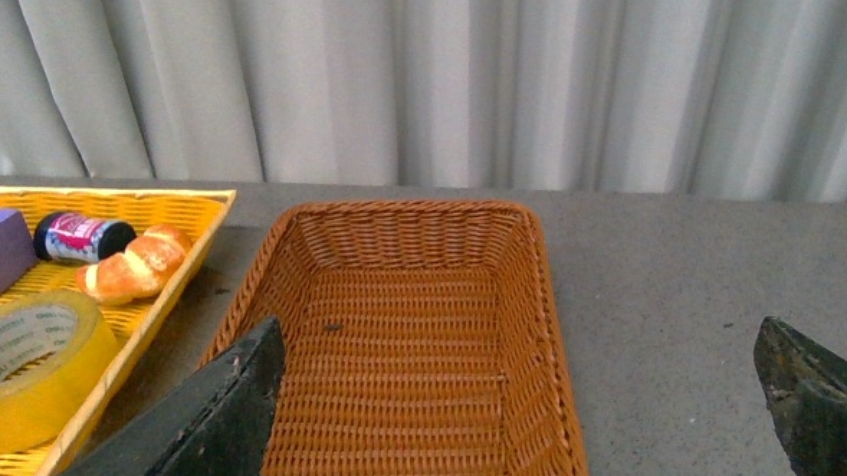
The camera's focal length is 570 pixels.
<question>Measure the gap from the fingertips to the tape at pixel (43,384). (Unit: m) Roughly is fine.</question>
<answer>0.40 meters away.</answer>
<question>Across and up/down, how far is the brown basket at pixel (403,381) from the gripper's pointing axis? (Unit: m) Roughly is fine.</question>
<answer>It's 0.05 meters left and 0.26 meters down in the gripper's frame.</answer>
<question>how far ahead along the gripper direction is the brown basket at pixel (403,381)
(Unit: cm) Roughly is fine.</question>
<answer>Approx. 23 centimeters.</answer>
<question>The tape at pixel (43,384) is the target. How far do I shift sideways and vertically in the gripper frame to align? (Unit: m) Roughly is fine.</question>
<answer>The sideways and vertical offset from the gripper's axis to the tape at pixel (43,384) is 0.28 meters left and 0.22 meters down.</answer>
